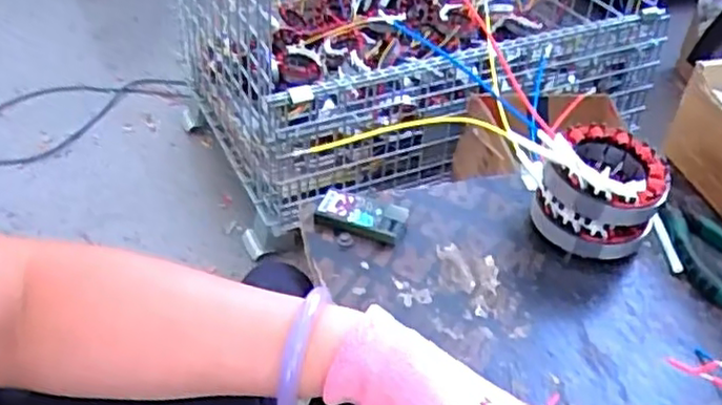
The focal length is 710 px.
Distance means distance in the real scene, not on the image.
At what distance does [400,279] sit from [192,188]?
1.02 metres

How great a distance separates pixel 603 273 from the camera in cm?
52.2

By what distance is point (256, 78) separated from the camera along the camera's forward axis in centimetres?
123.3

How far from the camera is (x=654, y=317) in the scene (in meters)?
0.49

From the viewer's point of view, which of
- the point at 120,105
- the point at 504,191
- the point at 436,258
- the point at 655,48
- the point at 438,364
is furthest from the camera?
the point at 120,105

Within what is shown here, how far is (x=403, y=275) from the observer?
1.651 ft

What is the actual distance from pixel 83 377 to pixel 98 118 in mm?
1396

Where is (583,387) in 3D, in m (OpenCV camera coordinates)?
(0.141, 0.117, 0.447)

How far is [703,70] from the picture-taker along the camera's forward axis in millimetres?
569

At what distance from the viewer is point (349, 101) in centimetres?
115.5

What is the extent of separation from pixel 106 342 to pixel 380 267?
0.708ft

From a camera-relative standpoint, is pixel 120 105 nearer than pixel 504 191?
No

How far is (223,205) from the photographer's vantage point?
1423 millimetres

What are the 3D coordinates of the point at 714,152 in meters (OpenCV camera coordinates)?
(0.288, -0.041, 0.581)

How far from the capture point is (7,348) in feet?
1.15

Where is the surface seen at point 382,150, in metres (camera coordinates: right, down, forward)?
(0.035, -0.088, 1.200)

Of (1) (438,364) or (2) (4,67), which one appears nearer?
(1) (438,364)

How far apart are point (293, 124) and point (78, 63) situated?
971mm

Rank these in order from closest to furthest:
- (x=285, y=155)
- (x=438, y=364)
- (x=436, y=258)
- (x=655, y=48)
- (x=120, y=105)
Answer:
1. (x=438, y=364)
2. (x=436, y=258)
3. (x=285, y=155)
4. (x=655, y=48)
5. (x=120, y=105)

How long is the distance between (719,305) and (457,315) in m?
0.19

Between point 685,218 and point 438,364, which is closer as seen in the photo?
point 438,364

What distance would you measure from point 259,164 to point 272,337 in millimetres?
934

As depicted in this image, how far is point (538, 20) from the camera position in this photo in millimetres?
1499
